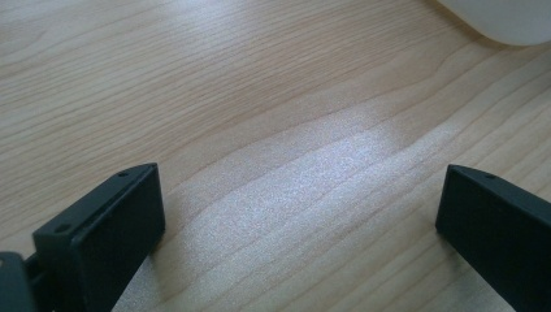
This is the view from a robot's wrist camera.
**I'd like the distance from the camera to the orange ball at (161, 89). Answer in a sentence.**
I can't tell, because I don't see any orange ball.

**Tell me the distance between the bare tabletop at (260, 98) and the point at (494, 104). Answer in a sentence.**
The direct distance between the bare tabletop at (260, 98) and the point at (494, 104) works out to 99 millimeters.

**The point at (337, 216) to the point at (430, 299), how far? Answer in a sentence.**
The direct distance between the point at (337, 216) and the point at (430, 299) works out to 38 millimeters.

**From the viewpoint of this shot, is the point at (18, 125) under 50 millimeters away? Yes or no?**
no

